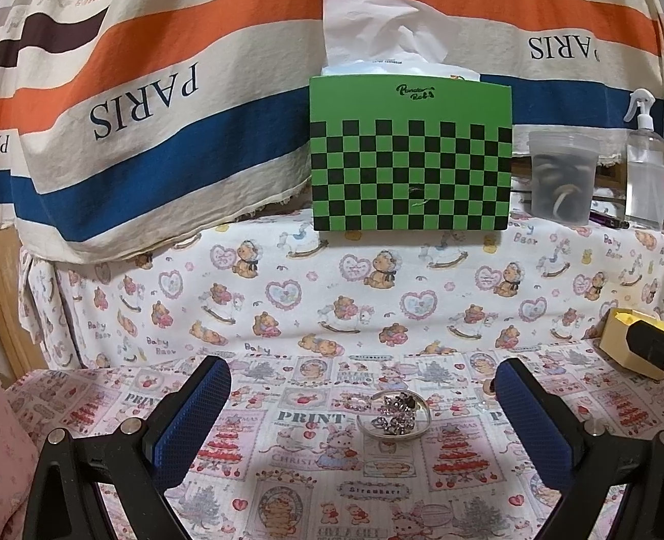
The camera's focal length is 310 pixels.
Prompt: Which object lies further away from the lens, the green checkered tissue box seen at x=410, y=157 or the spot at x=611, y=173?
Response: spot at x=611, y=173

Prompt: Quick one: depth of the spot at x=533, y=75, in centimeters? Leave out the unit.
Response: 29.5

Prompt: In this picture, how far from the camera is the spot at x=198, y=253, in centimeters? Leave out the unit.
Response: 29.9

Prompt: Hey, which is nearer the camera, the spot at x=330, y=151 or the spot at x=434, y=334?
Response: spot at x=330, y=151

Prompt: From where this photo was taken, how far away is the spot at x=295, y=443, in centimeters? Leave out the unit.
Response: 20.3

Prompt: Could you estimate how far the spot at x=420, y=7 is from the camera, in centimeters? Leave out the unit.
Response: 22.7

